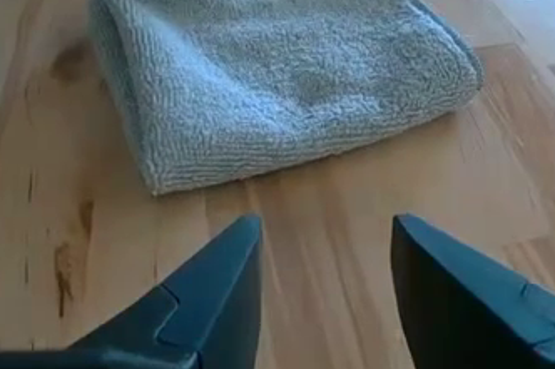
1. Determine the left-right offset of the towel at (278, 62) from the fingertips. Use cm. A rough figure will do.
left: 1 centimetre
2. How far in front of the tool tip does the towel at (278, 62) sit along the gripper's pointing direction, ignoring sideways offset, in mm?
165 millimetres
